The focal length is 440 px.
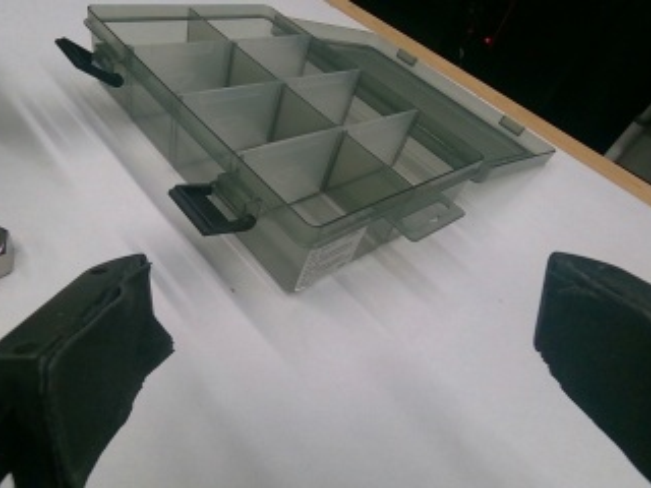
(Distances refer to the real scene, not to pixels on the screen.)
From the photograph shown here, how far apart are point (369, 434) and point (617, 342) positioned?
0.105 meters

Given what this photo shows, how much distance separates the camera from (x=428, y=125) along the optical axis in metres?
0.257

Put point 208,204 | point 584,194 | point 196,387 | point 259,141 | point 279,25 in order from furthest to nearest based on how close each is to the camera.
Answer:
point 584,194 → point 279,25 → point 259,141 → point 208,204 → point 196,387

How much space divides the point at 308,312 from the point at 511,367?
0.308 ft

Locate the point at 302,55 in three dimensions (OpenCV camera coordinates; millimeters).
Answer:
(-16, -129, 302)

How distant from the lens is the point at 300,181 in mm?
224

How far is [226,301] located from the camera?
17.9cm

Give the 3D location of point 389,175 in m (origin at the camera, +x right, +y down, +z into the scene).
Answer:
(0.029, -0.032, 0.208)

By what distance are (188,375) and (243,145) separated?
0.458ft

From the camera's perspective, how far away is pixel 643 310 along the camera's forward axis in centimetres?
6.8

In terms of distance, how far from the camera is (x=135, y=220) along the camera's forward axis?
19.5 centimetres

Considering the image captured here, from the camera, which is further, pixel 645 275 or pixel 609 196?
pixel 609 196

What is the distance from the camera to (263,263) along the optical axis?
19.4cm

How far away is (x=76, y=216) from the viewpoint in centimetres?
18.7

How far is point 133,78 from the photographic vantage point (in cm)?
21.8

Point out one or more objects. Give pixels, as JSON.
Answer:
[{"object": "box", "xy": [281, 131]}]

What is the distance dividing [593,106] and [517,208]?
5.228 ft

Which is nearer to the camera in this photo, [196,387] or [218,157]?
[196,387]
